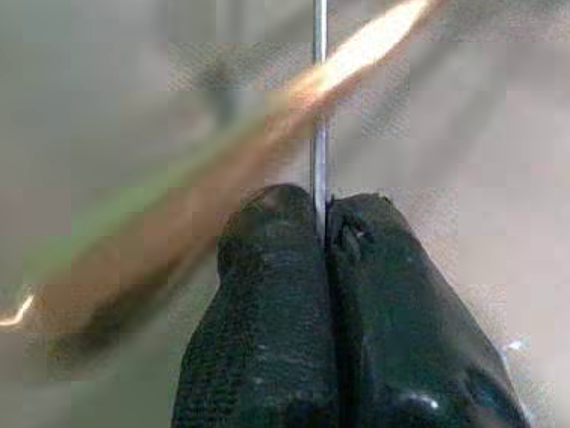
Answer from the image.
Quick one: depth of the surface at (481, 120) in centimeters?
14.2 cm
Find how much deeper the surface at (277, 188) is than the surface at (375, 348) in this image. In centimeters, please.
2.9 cm
Work out how far the surface at (126, 50) is from the camera's viewpoint. In centimeters, please.
17.2 cm
Measured from the camera, is the surface at (480, 50) farther than the surface at (313, 384)?
Yes
